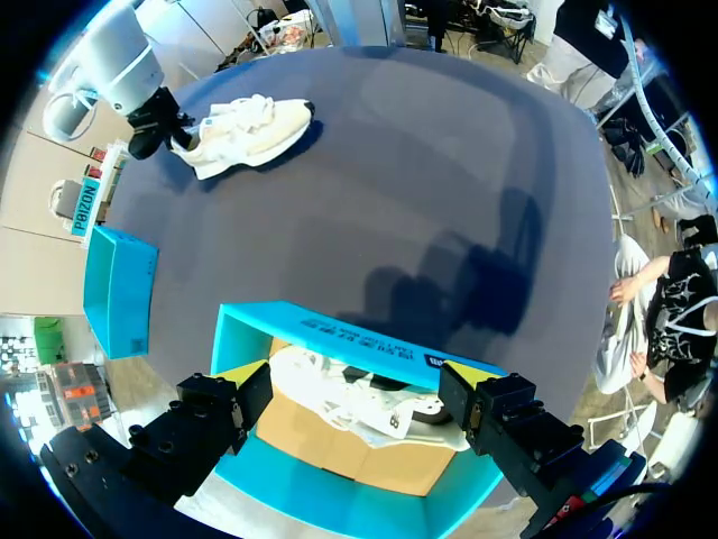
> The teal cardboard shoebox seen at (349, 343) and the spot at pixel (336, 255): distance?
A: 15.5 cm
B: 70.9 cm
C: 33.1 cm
A
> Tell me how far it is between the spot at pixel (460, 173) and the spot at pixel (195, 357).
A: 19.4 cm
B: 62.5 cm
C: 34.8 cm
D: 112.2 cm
B
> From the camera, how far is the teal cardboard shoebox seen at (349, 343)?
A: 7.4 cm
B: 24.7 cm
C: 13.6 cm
B
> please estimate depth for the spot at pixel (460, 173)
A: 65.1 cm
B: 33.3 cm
B
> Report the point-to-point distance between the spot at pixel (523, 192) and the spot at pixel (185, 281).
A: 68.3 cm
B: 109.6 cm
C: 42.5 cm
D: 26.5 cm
A
